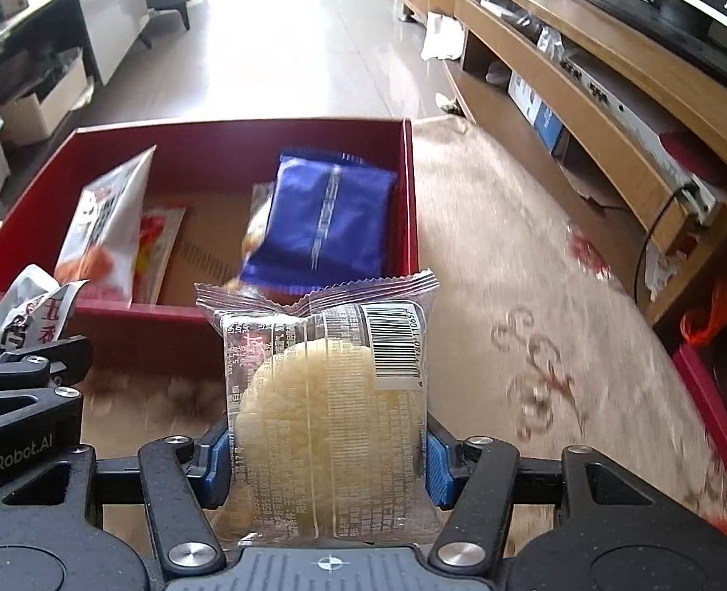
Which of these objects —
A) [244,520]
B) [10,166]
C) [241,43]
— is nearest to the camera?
[244,520]

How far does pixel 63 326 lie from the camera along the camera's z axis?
0.468 feet

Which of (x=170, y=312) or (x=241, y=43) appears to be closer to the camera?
(x=170, y=312)

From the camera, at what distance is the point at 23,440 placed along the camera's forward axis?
0.07m

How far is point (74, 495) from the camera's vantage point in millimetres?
60

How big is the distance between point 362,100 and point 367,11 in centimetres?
80.7

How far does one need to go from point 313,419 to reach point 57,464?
6.1 cm

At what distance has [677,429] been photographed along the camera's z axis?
23.9 cm

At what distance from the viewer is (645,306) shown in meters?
0.49

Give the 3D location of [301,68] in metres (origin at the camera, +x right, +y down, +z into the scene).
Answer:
(-0.157, -0.613, 1.117)

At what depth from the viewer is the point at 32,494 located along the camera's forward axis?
0.07 meters

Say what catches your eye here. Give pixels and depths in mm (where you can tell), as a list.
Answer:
- clear-wrapped round pastry (324, 409)
- wooden TV cabinet (606, 59): 379 mm
- patterned beige cover (526, 279): 305 mm

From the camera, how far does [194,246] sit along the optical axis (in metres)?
0.31

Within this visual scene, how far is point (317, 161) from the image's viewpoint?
27.0 centimetres

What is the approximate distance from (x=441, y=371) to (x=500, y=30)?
1.975 feet

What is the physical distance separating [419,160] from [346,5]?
1558 millimetres

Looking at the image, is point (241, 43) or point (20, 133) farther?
point (241, 43)

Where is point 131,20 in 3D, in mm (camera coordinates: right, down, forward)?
(-658, -818, 1035)
